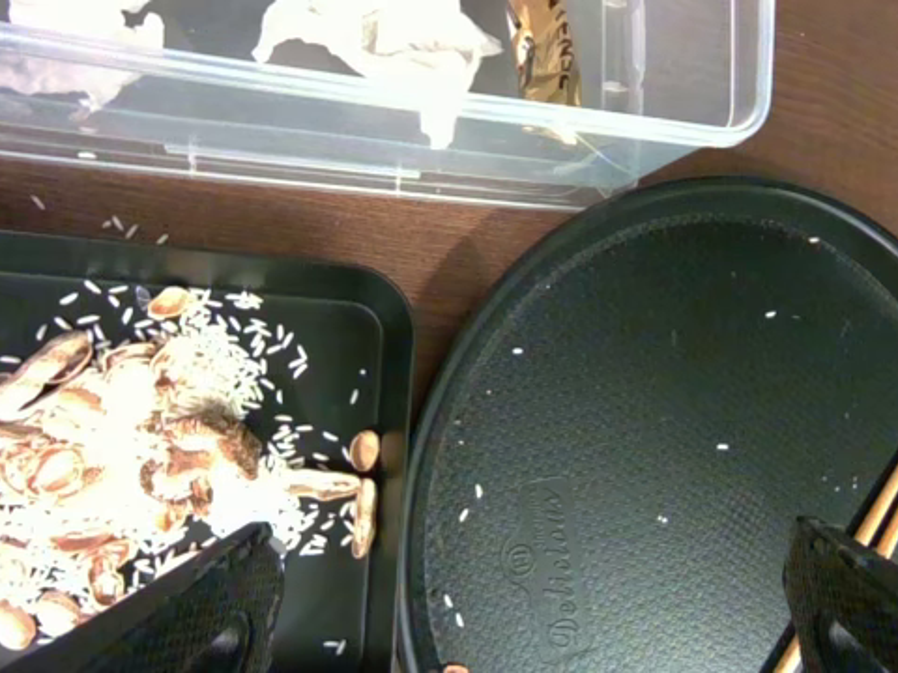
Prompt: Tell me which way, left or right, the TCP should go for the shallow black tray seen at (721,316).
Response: right

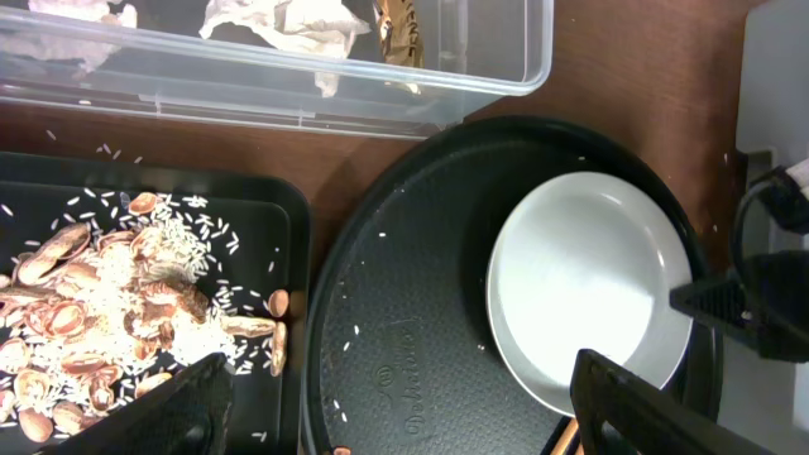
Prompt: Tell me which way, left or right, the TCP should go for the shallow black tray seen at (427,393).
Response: right

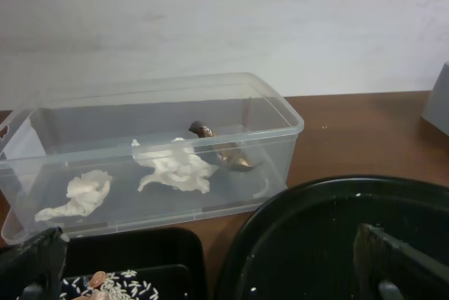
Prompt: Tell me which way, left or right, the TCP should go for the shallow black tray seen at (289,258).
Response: right

